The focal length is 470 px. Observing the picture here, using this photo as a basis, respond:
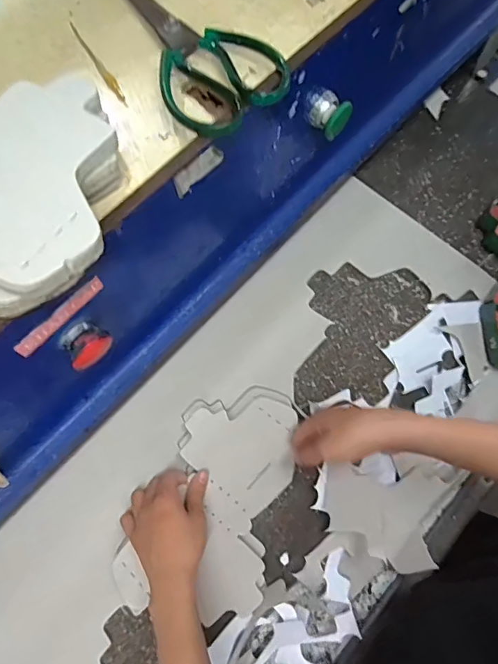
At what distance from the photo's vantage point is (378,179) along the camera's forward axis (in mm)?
747

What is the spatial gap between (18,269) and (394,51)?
46.8 cm

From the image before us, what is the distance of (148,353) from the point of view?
20.19 inches

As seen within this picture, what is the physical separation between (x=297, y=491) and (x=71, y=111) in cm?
46.9

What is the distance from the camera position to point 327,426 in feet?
1.635

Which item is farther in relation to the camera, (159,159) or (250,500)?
(250,500)

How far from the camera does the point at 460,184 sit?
74.5 centimetres

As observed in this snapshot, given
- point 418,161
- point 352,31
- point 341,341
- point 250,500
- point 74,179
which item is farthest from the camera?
point 418,161

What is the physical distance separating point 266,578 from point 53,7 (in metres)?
0.633

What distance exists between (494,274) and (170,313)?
1.599ft

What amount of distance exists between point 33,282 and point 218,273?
0.277m

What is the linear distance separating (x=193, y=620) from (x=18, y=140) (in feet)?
1.437

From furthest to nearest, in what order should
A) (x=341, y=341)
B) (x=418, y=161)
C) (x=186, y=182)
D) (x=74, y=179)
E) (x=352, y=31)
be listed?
1. (x=418, y=161)
2. (x=341, y=341)
3. (x=352, y=31)
4. (x=186, y=182)
5. (x=74, y=179)

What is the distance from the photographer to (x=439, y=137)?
781 millimetres

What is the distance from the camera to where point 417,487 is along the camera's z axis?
22.89 inches

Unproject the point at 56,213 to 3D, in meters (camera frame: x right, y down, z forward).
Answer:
(-0.123, -0.076, 0.305)

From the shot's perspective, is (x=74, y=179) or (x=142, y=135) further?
(x=142, y=135)

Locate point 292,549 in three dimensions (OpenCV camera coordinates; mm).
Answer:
(54, 266, 561)

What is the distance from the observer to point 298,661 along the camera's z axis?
52.9 centimetres

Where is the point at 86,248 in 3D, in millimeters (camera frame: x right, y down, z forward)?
(-100, -52, 294)

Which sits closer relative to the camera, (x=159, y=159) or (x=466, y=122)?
(x=159, y=159)

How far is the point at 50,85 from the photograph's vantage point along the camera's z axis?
352mm

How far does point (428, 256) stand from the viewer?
2.271 ft
